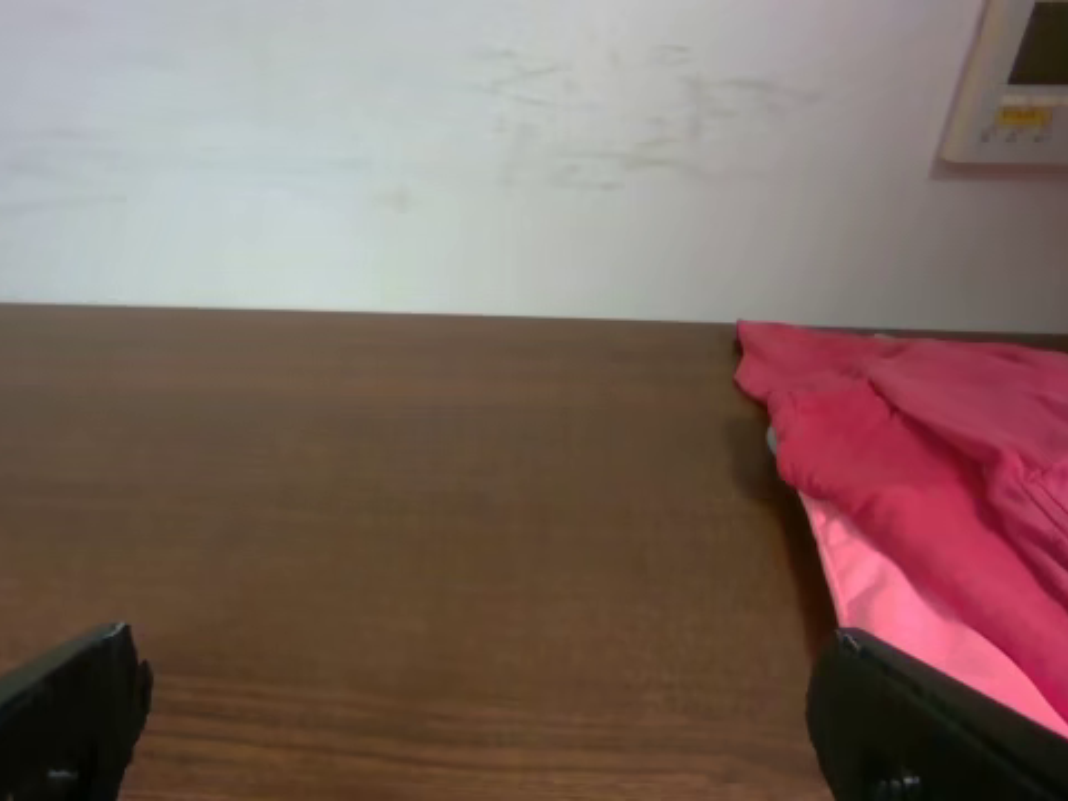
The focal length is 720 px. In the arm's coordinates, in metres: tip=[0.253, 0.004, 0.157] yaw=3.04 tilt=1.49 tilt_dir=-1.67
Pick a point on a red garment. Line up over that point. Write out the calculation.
Red garment: at (1000, 459)
Where the gripper would land: below the picture
Offset right in the picture ≈ 0.235 m
Offset up in the picture ≈ 0.205 m
Picture right, in the arm's axes = (cos(yaw), sin(yaw)) = (cos(3.04), sin(3.04)) = (-0.995, 0.101)
Picture up, in the arm's axes = (-sin(yaw), cos(yaw)) = (-0.101, -0.995)
Move = offset right × picture right + offset up × picture up = 0.235 × (-0.995, 0.101) + 0.205 × (-0.101, -0.995) = (-0.255, -0.180) m
Goal = tip + move = (0.253, 0.004) + (-0.255, -0.180) = (-0.002, -0.176) m
Distance to move = √((-0.255)² + (-0.180)²) = 0.312 m
Lined up before moving (within 0.02 m)? 0.312 ≥ 0.02, so no
